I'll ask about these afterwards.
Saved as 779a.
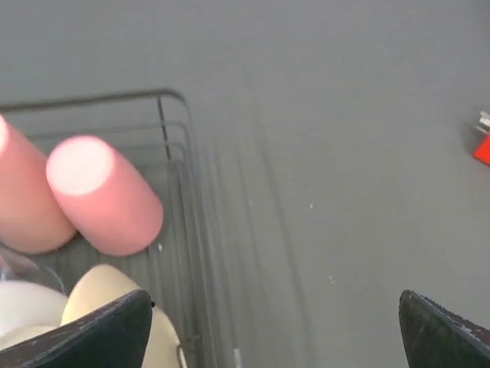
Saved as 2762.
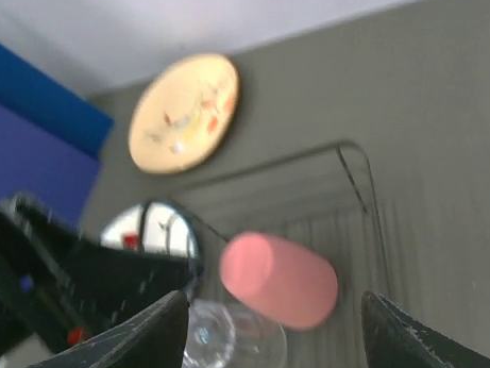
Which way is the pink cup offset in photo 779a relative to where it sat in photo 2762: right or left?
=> left
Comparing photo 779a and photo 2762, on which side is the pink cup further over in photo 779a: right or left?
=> left
